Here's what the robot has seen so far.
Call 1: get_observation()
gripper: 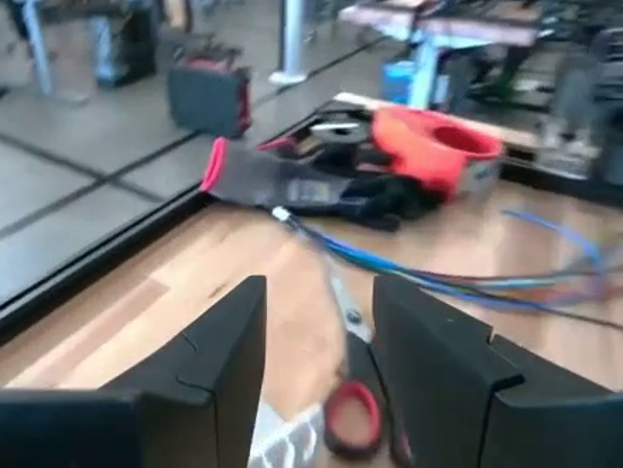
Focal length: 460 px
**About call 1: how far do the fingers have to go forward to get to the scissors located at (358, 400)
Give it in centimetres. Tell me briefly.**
Around 13.2 centimetres to go.

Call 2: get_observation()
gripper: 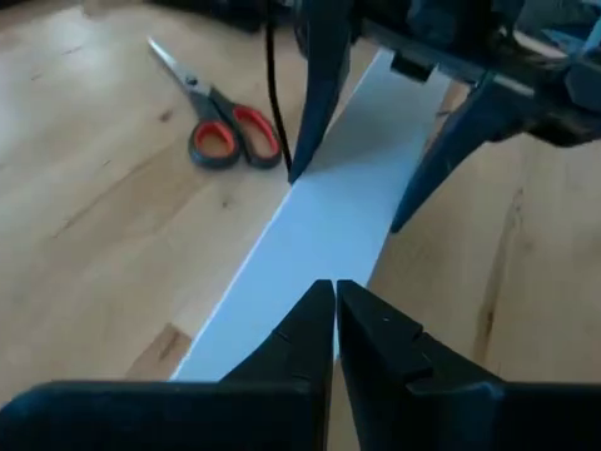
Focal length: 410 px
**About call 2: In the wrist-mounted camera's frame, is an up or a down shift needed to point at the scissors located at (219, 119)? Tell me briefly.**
Needs to go up.

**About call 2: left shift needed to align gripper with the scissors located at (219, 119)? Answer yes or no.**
yes

